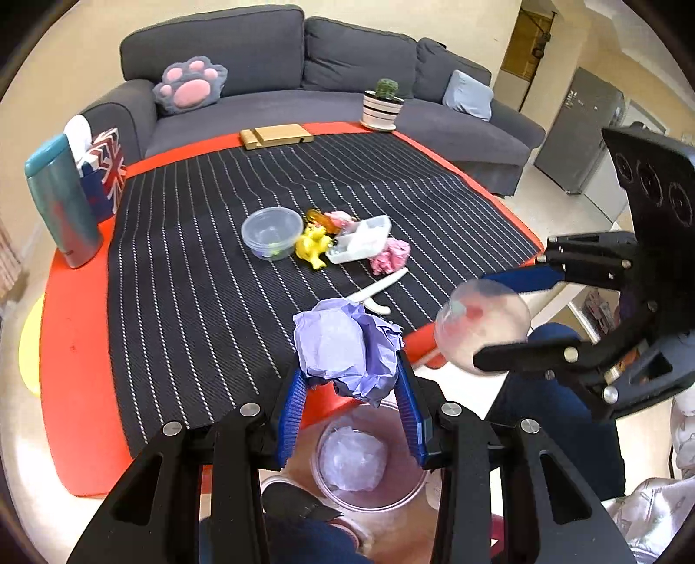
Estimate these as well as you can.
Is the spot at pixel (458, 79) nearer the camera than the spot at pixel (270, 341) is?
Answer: No.
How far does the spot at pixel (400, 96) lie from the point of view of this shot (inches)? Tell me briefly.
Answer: Close to 44.1 inches.
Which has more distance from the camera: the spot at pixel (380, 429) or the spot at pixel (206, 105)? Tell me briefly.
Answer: the spot at pixel (206, 105)
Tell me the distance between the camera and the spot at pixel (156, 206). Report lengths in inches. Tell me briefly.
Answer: I'd say 10.7 inches.
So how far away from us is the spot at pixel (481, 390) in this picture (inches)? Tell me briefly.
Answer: 27.8 inches, roughly.
